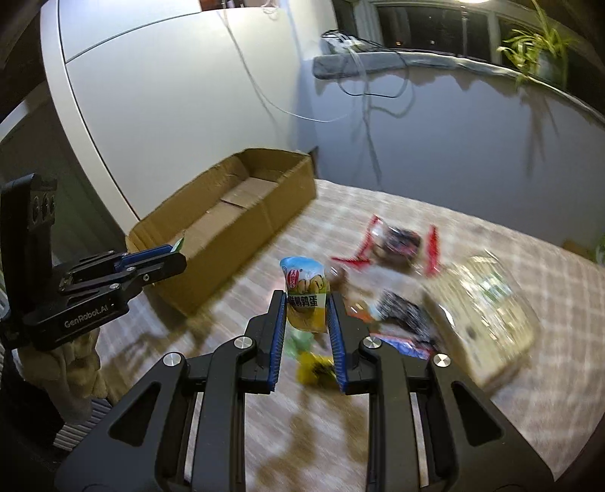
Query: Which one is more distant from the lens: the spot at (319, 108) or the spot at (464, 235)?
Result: The spot at (319, 108)
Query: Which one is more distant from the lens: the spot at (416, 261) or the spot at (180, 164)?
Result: The spot at (180, 164)
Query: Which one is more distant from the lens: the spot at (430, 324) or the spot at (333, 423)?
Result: The spot at (430, 324)
